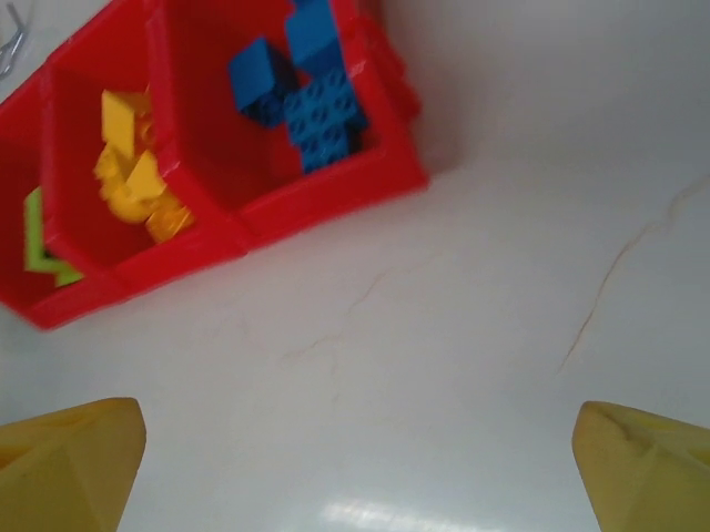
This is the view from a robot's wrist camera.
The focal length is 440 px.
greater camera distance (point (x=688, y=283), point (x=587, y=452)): point (x=688, y=283)
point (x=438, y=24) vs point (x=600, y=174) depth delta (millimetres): 49
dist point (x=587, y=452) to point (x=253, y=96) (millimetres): 251
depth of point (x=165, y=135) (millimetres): 231
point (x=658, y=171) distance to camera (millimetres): 185
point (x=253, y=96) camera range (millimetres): 266
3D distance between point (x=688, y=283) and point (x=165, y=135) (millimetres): 255
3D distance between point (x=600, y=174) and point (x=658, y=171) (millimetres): 22
